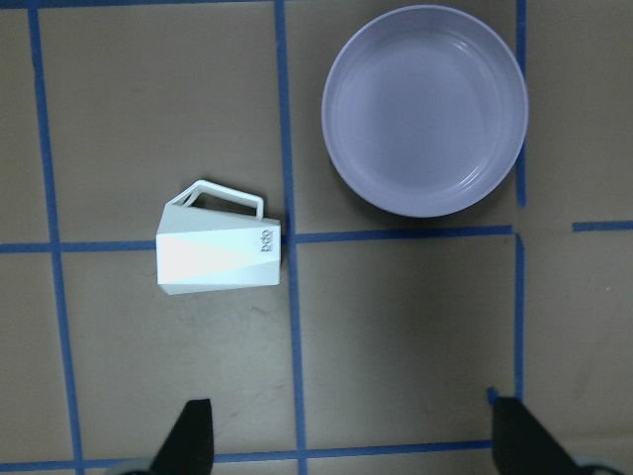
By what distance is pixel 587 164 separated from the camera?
1.555ft

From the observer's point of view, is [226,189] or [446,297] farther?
[446,297]

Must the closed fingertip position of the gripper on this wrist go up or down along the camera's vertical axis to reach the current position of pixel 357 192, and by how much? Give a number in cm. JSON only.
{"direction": "up", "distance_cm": 10.1}

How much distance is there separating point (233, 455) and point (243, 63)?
1.353ft

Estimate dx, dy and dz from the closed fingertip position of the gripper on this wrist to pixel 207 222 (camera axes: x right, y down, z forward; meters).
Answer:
(-0.113, -0.072, 0.248)

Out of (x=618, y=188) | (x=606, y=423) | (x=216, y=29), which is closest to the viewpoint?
(x=216, y=29)

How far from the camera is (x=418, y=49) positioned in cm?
45.0

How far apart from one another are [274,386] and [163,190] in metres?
0.236

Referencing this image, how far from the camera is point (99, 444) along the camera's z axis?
19.39 inches

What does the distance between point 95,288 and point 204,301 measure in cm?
11.2

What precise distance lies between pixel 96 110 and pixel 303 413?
1.240 feet

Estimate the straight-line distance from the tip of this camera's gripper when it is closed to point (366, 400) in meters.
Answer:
0.359

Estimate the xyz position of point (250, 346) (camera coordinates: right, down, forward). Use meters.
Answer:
(-0.074, 0.117, 0.485)

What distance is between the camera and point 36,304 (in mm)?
472

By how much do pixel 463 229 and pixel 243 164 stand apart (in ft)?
0.775

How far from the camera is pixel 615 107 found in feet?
1.535

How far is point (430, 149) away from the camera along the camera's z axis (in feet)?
1.517

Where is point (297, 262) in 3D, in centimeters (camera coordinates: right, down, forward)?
(-2.5, 2.7, 47.6)

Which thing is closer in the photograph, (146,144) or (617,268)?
(146,144)

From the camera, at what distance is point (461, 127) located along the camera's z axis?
1.512 ft

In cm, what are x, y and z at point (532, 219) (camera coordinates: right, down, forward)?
(22.2, -1.8, 47.9)

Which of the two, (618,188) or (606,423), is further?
(606,423)

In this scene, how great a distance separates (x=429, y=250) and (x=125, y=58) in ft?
1.183

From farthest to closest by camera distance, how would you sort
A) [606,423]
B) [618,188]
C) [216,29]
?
[606,423], [618,188], [216,29]

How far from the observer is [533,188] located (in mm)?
475

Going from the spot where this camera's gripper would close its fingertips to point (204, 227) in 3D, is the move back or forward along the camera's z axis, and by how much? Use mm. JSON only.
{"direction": "forward", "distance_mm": 244}

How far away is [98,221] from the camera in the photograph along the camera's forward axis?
1.522 ft
